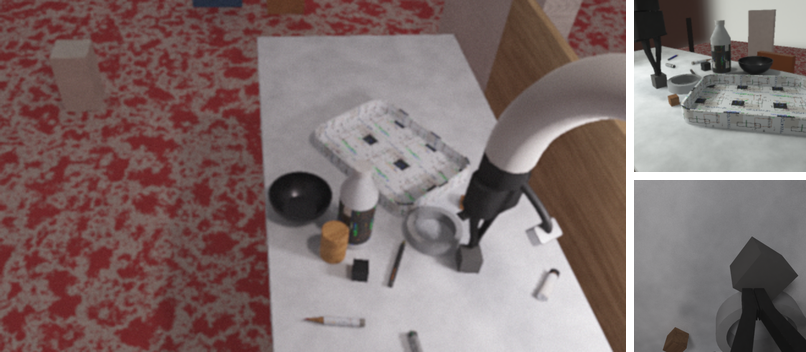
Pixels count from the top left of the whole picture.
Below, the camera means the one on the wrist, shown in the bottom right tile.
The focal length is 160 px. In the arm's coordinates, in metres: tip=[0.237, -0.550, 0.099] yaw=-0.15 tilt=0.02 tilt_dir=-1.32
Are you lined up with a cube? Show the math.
Cube: at (676, 341)
Going straight down, the gripper lands at: (751, 290)
Gap right in the picture ≈ -0.077 m
Gap up in the picture ≈ -0.088 m
Picture right, in the arm's axes = (cos(yaw), sin(yaw)) = (cos(-0.15), sin(-0.15)) = (0.989, -0.149)
Picture up, in the arm's axes = (-sin(yaw), cos(yaw)) = (0.149, 0.989)
Move = gap right · picture right + gap up · picture up = -0.077 · (0.989, -0.149) + (-0.088) · (0.149, 0.989) = (-0.089, -0.076) m
Target = tip + move = (0.237, -0.550) + (-0.089, -0.076) = (0.148, -0.626) m
Length of the move = √((-0.089)² + (-0.076)²) = 0.117 m
Lined up (within 0.02 m)? 0.117 ≥ 0.02, so no
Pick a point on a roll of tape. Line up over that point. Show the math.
Roll of tape: at (734, 313)
Going straight down, the gripper lands at: (751, 290)
Gap right in the picture ≈ -0.010 m
Gap up in the picture ≈ -0.038 m
Picture right, in the arm's axes = (cos(yaw), sin(yaw)) = (cos(-0.15), sin(-0.15)) = (0.989, -0.149)
Picture up, in the arm's axes = (-sin(yaw), cos(yaw)) = (0.149, 0.989)
Move = gap right · picture right + gap up · picture up = -0.010 · (0.989, -0.149) + (-0.038) · (0.149, 0.989) = (-0.016, -0.036) m
Target = tip + move = (0.237, -0.550) + (-0.016, -0.036) = (0.221, -0.586) m
Length of the move = √((-0.016)² + (-0.036)²) = 0.039 m
Lined up before moving (within 0.02 m)? 0.039 ≥ 0.02, so no
